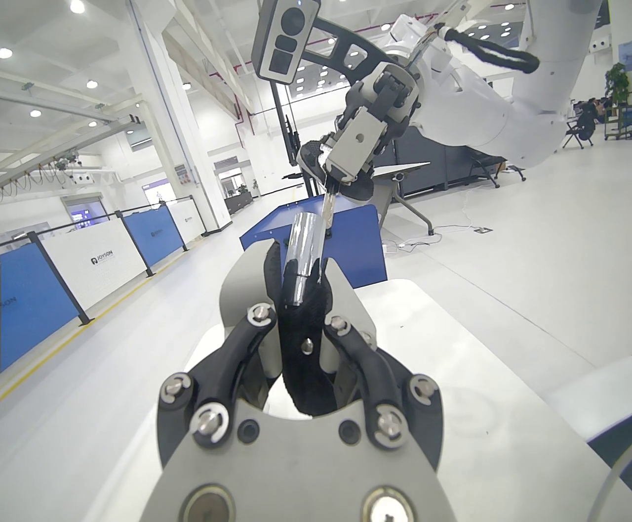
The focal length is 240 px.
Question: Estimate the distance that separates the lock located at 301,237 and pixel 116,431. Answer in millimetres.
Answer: 1661 mm

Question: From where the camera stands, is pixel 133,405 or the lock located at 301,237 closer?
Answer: The lock located at 301,237

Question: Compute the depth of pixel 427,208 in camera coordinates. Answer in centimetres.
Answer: 337.9 cm

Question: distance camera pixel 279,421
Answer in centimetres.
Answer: 5.9 cm

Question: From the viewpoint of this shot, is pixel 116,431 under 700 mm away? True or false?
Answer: False

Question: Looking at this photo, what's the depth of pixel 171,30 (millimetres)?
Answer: 4436 mm

